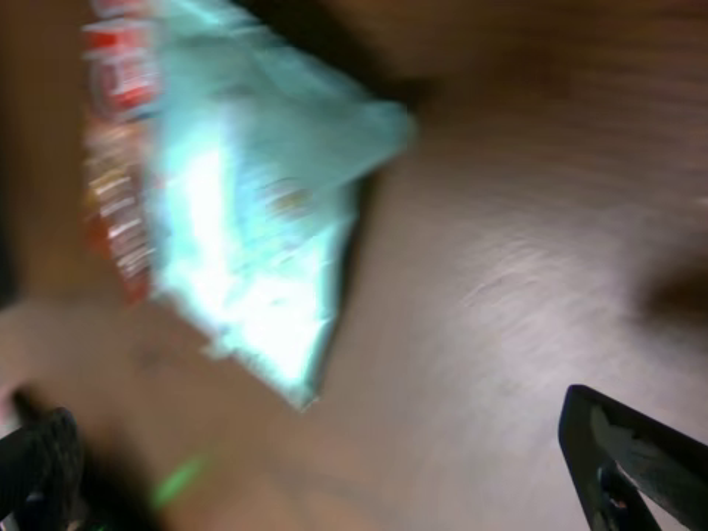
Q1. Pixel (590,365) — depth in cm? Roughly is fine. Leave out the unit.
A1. 12

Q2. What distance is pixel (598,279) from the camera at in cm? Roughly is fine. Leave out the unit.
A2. 11

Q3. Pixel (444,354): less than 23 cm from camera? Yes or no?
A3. yes

